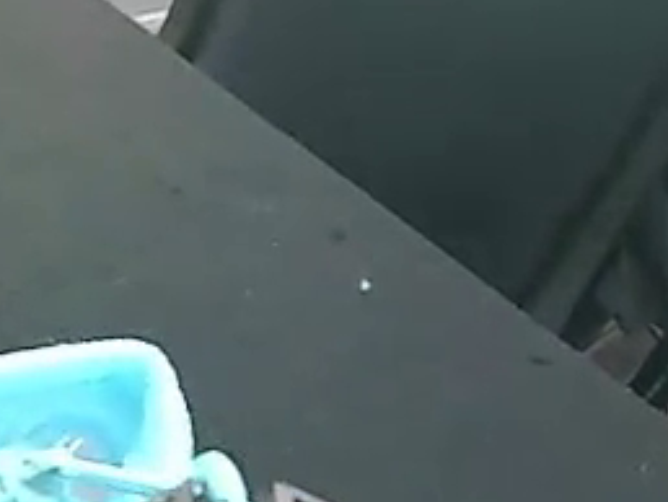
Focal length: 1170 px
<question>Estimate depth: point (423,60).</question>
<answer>73.5 centimetres</answer>
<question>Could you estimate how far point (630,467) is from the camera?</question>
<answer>44.2 centimetres</answer>
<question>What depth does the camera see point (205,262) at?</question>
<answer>46.3 centimetres</answer>
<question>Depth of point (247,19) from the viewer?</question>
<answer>79.4 centimetres</answer>
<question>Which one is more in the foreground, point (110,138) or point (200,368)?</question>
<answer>point (200,368)</answer>
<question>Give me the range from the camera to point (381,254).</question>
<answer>49.7 centimetres</answer>
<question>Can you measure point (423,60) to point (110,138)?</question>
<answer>28.4 centimetres</answer>
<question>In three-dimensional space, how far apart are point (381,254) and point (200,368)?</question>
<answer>11.1 centimetres</answer>
